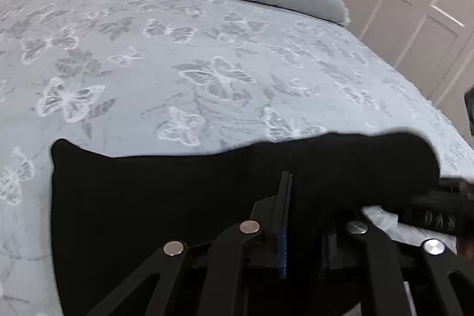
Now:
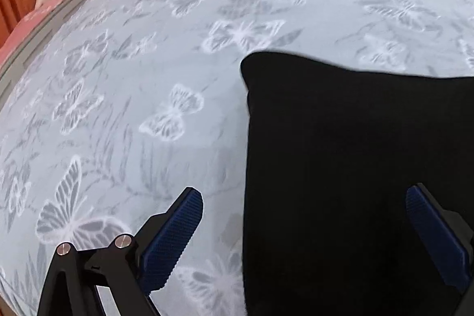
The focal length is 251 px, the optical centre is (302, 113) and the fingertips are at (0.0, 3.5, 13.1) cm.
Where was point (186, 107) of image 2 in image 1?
[22, 174]
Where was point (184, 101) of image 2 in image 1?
[21, 167]
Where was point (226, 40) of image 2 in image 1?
[56, 104]
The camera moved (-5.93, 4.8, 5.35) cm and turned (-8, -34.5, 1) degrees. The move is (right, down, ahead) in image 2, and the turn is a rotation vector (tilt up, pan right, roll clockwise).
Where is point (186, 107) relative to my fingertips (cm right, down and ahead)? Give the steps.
Match in image 1: (22, 174)
Lens distortion: too large to triangulate
Depth ~ 24.4 cm
Right of the camera ~ -12.2 cm
Down from the camera ~ -0.6 cm
From the fingertips = (right, down, depth) - fingertips = (-12.2, -0.6, 24.4) - (0.0, 3.5, 13.1) = (-12.2, -4.1, 11.3) cm
If I closed now, would that point be between the fingertips? no
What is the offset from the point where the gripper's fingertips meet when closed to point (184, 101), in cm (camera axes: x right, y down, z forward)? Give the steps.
Match in image 1: (21, 167)
Lens distortion: too large to triangulate
Depth ~ 24.9 cm
Right of the camera ~ -12.7 cm
Down from the camera ~ -1.3 cm
From the fingertips = (right, down, depth) - fingertips = (-12.7, -1.3, 24.9) - (0.0, 3.5, 13.1) = (-12.7, -4.8, 11.8) cm
If I closed now, would that point be between the fingertips? no
